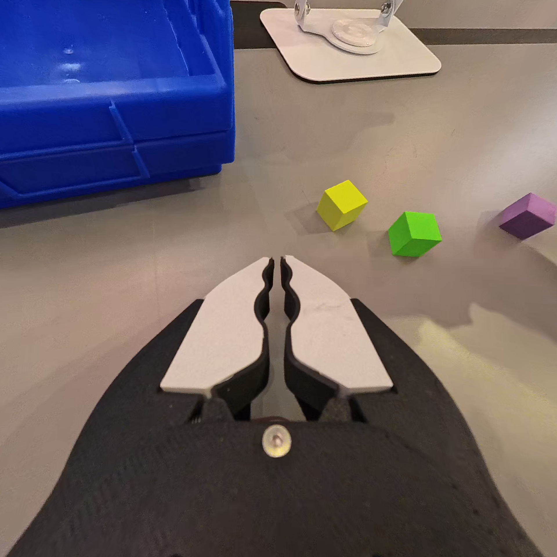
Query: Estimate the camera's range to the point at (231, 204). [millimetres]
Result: 196 mm
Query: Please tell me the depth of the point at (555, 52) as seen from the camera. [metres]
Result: 0.402 m
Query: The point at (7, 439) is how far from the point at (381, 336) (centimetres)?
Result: 19.0 cm
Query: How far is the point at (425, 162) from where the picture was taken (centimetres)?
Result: 24.9 cm
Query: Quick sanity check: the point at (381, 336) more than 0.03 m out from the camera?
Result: yes
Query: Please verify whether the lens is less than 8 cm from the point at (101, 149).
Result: no
